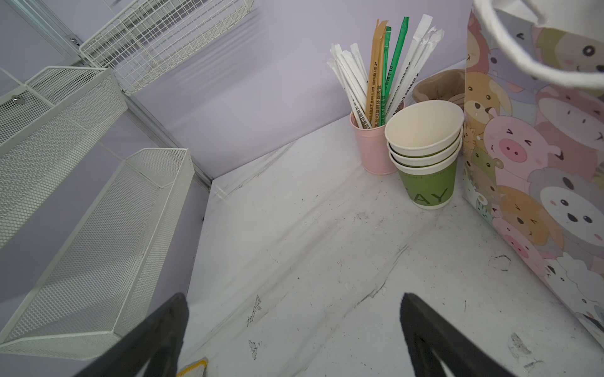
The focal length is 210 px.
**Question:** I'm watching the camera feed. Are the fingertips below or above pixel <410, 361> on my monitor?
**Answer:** above

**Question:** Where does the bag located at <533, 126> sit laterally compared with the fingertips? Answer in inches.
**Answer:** right: 7.5

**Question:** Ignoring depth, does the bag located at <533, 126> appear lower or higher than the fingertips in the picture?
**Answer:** higher

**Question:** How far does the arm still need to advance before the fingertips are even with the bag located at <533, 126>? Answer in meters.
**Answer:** 0.105

